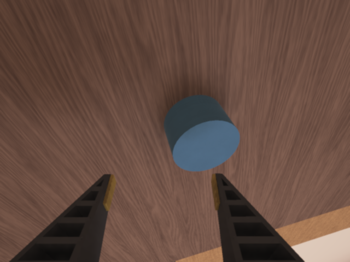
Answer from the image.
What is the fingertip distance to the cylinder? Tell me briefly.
My estimate: 0.042 meters.
